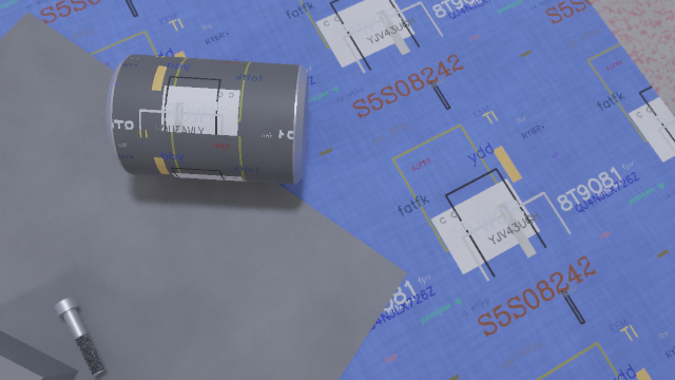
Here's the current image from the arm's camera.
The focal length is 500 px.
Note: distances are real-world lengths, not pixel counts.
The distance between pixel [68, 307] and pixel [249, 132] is 16 cm.
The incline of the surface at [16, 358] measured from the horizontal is 89°.
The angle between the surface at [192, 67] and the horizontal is 33°.
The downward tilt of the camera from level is 75°.
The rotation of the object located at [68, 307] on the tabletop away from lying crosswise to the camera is 58°.
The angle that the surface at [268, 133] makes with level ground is 30°.
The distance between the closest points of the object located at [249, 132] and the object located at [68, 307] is 8 cm.
